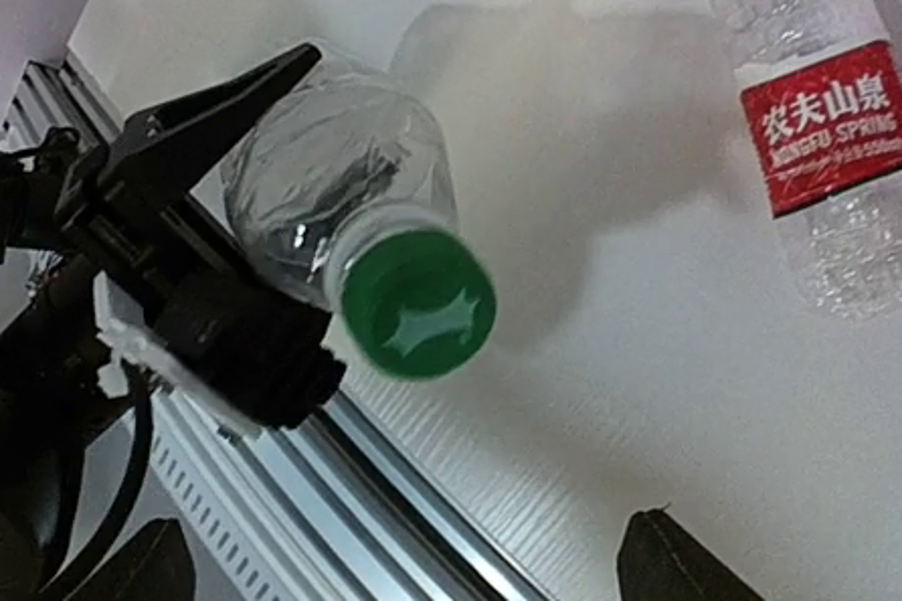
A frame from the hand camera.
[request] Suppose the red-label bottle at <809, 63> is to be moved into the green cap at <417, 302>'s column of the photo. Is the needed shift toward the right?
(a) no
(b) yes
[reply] a
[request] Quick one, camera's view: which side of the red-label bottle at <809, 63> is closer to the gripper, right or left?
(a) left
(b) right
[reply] a
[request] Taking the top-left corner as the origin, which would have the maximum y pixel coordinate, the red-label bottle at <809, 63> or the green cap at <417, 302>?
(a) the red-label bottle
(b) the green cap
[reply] b
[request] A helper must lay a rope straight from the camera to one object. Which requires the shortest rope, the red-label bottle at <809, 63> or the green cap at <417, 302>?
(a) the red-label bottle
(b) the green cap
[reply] b
